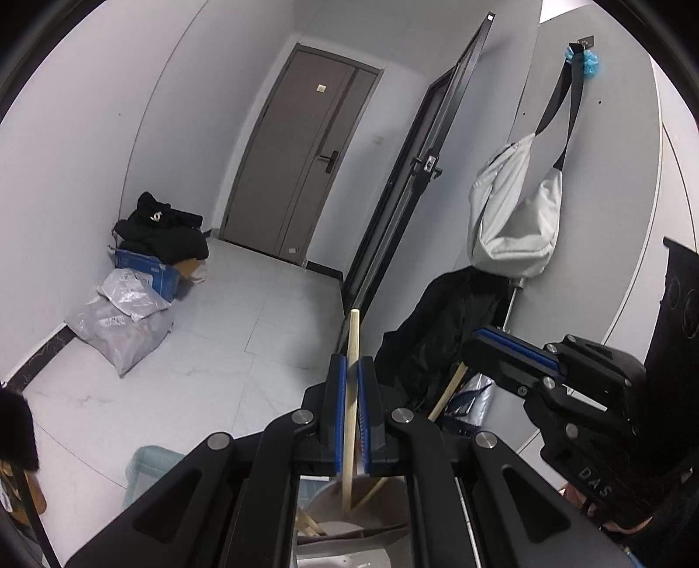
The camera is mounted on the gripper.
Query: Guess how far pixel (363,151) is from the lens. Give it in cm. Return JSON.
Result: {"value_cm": 212.5}
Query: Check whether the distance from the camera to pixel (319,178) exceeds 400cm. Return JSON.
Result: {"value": false}
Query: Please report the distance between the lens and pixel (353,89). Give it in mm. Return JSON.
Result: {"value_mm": 1862}
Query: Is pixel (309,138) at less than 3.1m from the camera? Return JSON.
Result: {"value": true}
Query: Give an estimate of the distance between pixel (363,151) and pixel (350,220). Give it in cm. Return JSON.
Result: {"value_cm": 64.7}
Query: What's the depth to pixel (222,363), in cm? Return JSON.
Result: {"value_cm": 100.9}
